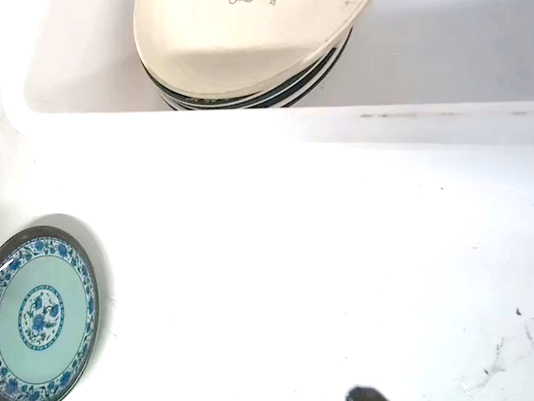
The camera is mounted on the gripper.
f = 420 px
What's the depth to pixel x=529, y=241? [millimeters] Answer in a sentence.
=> From the viewpoint of this photo, pixel x=529, y=241 is 297 mm away.
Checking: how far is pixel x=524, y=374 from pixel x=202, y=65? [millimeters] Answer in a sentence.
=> Measured in 3D, the distance from pixel x=524, y=374 to pixel x=202, y=65 is 258 mm.
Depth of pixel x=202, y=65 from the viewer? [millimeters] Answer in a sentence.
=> Measured from the camera, pixel x=202, y=65 is 305 mm away.
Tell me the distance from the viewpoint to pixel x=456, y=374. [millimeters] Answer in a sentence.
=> Pixel x=456, y=374 has a depth from the camera of 290 mm.
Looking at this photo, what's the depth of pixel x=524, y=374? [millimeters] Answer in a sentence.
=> As far as I can tell, pixel x=524, y=374 is 284 mm from the camera.
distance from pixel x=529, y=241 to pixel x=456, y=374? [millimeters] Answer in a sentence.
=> Pixel x=456, y=374 lies at a distance from pixel x=529, y=241 of about 85 mm.
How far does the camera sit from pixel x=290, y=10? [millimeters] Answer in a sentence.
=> The camera is separated from pixel x=290, y=10 by 292 mm.
